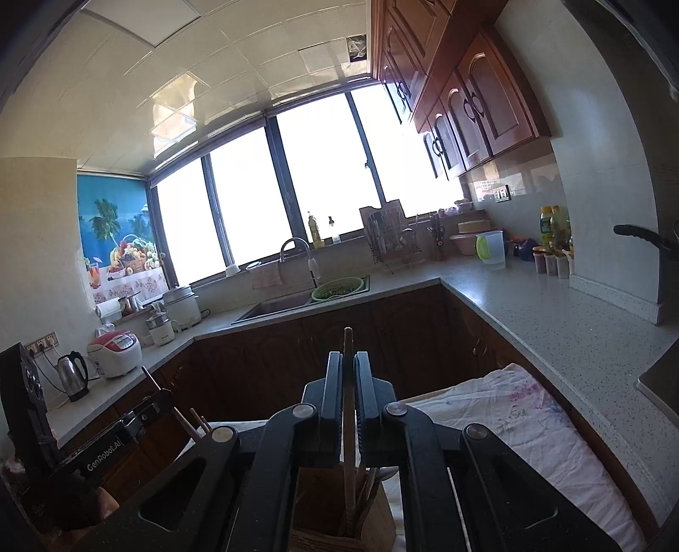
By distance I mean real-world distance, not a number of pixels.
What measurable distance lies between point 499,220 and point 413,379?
109.9 centimetres

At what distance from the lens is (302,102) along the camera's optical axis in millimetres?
1661

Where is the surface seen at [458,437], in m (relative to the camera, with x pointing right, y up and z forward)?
(0.034, -0.044, 0.065)

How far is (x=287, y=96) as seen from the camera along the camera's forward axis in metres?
1.612

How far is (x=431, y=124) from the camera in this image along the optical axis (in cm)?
125.4

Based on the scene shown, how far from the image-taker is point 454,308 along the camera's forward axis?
1.031 metres

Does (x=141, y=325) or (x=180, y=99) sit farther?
(x=141, y=325)

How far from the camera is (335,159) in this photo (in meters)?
1.796

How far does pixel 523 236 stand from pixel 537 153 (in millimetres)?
517

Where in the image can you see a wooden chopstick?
(349, 425)

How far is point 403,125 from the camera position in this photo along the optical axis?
1443mm

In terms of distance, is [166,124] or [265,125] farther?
[265,125]

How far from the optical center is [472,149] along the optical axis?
925 millimetres

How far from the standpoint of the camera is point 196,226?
78.47 inches

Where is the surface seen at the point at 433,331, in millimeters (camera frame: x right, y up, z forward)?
(437, -197, 1233)

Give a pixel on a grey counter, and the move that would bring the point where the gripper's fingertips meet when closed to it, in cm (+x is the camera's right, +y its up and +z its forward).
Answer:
(552, 314), offset (51.4, -2.1, 36.9)

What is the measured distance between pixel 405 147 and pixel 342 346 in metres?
1.498

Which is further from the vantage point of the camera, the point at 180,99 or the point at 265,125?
the point at 265,125

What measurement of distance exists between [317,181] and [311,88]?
81.5 cm
